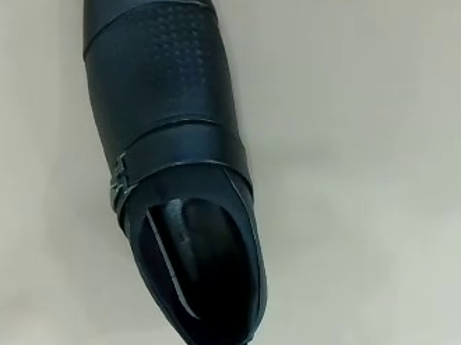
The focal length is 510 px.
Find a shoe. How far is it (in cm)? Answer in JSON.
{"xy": [161, 101], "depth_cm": 25.8}
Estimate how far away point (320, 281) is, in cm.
37.4
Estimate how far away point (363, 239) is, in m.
0.363
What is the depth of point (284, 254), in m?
0.366
